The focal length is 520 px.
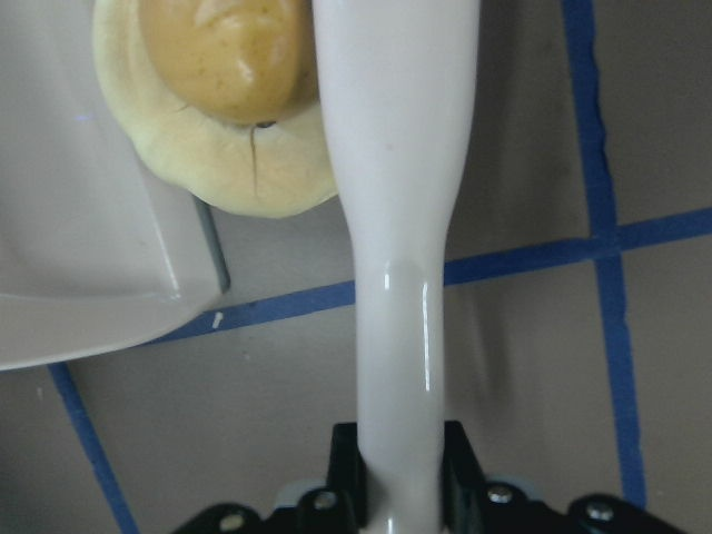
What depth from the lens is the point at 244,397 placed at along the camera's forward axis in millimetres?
228

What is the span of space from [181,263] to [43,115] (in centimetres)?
7.6

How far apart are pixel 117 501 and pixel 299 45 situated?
9.16 inches

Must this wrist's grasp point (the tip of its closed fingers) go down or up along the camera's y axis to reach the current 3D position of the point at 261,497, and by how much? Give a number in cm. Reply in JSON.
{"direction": "down", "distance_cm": 5.0}

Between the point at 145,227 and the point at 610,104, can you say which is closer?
the point at 610,104

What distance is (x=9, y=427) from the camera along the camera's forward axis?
0.246 meters

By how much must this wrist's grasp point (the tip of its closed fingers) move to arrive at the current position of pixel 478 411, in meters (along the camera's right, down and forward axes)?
(0.039, 0.002, 0.057)

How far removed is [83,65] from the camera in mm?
189

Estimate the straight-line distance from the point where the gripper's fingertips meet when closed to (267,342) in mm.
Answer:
81

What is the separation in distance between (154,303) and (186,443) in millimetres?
73

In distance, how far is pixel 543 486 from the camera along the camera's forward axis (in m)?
0.225

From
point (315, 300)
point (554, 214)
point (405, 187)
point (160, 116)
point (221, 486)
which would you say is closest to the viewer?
point (405, 187)

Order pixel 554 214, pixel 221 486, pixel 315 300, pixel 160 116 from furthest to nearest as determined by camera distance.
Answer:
1. pixel 221 486
2. pixel 315 300
3. pixel 554 214
4. pixel 160 116

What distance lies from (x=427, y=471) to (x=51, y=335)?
15.5cm

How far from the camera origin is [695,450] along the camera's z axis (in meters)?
0.212

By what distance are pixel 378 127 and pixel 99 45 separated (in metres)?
0.105

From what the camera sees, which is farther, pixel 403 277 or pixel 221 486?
pixel 221 486

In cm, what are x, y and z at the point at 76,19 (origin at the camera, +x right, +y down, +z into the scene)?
(-10.1, -9.0, 18.5)

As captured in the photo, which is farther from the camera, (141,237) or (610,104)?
(141,237)

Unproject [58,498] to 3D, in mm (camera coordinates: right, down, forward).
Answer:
(-149, 115, 256)

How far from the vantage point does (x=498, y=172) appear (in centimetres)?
18.8

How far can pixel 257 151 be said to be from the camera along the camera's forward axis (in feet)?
0.530

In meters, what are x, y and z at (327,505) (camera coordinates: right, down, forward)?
(-0.006, 0.051, 0.111)

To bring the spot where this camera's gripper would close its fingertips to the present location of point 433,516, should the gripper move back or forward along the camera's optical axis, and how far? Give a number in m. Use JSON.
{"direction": "back", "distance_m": 0.026}

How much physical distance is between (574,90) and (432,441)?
127mm

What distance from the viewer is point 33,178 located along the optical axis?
203 millimetres

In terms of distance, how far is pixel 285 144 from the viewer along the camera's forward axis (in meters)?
0.161
